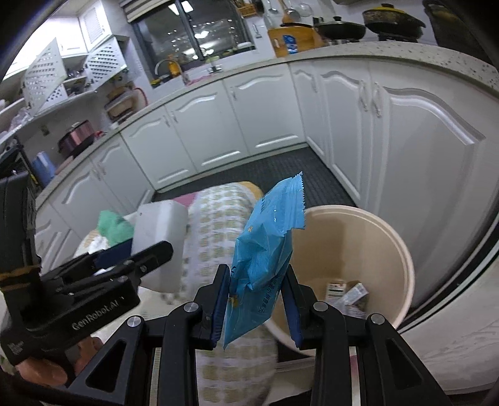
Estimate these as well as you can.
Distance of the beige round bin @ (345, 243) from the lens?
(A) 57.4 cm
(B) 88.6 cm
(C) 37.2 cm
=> C
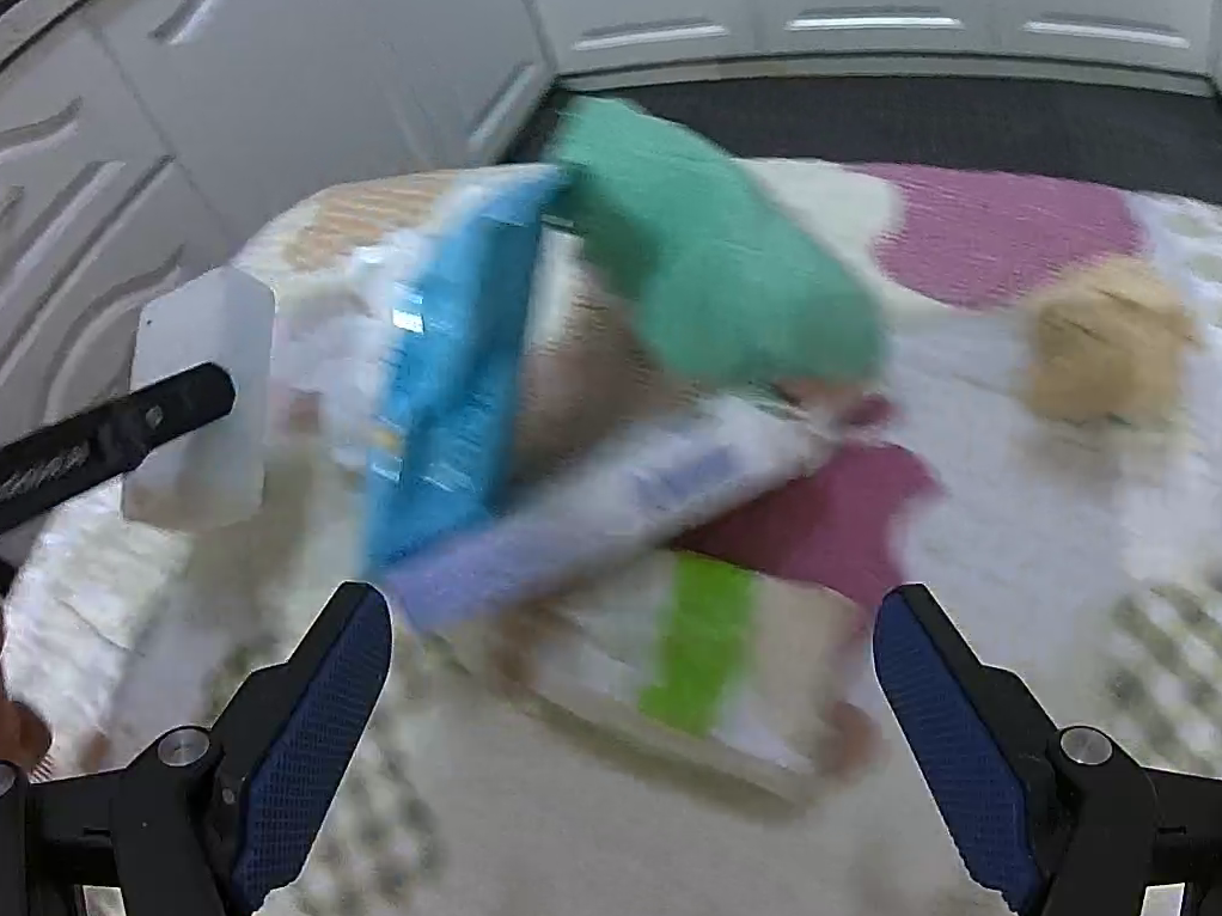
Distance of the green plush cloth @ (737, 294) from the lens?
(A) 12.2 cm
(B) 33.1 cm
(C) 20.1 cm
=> C
